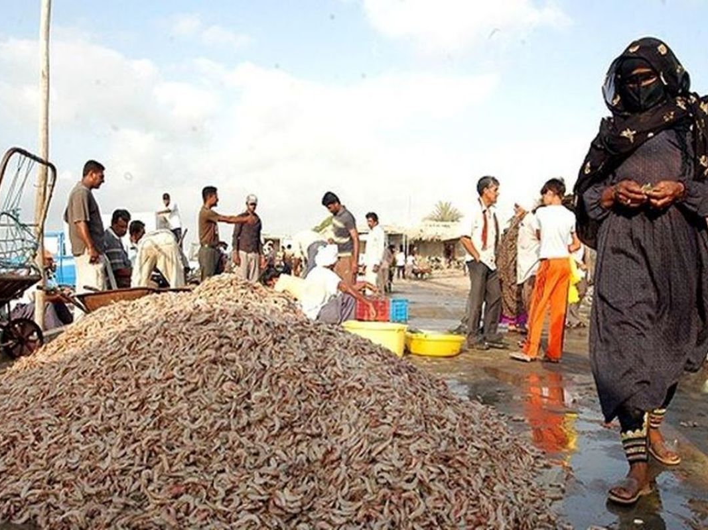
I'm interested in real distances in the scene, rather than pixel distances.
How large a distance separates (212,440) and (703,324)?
235 centimetres

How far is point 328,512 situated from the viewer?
2845mm

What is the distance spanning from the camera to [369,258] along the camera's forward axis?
14.9 meters

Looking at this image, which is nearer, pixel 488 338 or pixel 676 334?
pixel 676 334

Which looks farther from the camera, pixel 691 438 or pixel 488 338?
pixel 488 338

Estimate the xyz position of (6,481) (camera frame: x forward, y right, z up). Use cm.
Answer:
(324, -152, -95)

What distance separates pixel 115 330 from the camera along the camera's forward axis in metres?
4.98

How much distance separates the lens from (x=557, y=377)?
6.70 m

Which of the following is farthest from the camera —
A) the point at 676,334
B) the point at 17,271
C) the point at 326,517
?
the point at 17,271

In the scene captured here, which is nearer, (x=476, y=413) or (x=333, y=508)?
(x=333, y=508)

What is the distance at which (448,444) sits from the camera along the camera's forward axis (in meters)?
3.31

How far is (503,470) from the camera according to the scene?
132 inches

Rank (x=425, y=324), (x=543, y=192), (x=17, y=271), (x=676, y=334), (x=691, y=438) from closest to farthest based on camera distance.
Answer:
1. (x=676, y=334)
2. (x=691, y=438)
3. (x=17, y=271)
4. (x=543, y=192)
5. (x=425, y=324)

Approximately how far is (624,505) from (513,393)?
8.62 ft

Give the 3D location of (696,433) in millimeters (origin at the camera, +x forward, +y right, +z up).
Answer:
(4663, 2146, -1059)

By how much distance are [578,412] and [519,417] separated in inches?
20.2

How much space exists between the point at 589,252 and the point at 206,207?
1130 cm

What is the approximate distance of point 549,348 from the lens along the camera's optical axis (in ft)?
25.0

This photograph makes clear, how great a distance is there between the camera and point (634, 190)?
3.34m

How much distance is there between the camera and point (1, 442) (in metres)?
3.51

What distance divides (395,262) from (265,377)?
93.6ft

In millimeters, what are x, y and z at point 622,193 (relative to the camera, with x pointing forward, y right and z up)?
(3383, 1222, 324)

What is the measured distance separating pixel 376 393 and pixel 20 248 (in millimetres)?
4931
